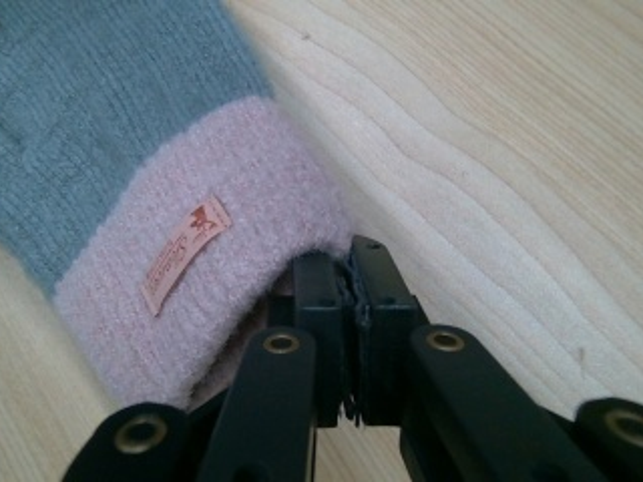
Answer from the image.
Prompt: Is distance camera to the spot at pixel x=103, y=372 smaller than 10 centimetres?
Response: no

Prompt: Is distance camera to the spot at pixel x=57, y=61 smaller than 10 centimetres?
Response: no

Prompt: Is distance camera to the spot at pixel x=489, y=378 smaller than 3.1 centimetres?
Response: no

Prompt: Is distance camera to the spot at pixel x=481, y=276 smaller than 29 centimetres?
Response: yes

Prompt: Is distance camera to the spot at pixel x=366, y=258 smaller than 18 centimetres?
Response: yes

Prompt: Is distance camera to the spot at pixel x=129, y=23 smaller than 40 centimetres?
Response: yes

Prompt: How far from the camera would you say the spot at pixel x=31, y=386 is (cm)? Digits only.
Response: 15

